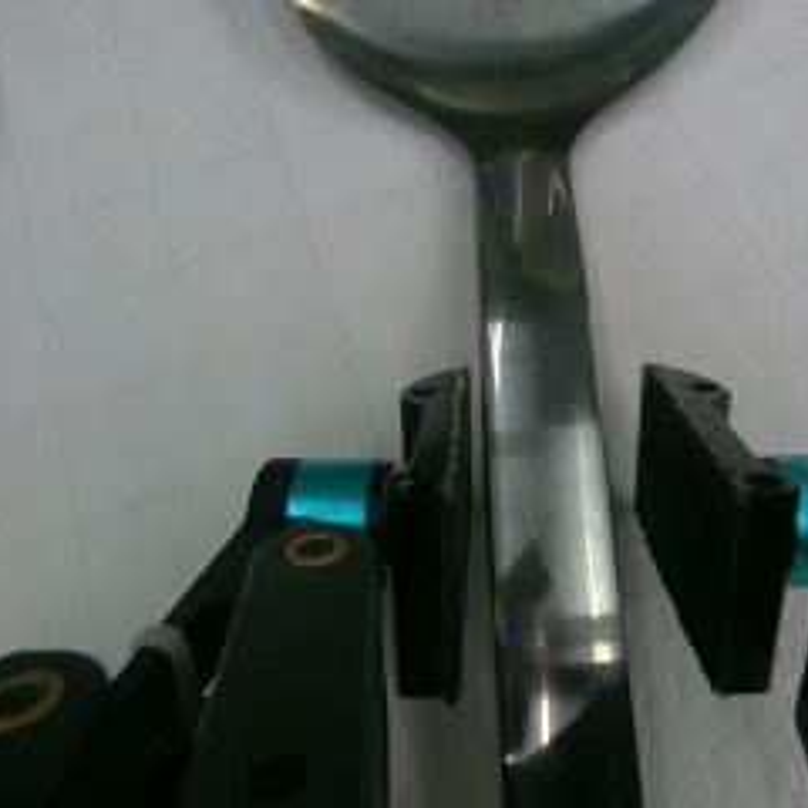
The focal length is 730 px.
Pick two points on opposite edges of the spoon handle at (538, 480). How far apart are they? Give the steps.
Actual span ≈ 1.5 cm
Edge pixels: (491, 484), (608, 475)
Span in pixels = √((608 − 491)² + (484 − 475)²) = 117 px
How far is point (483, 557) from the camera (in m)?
0.095
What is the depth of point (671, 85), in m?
0.138
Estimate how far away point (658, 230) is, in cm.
12.7
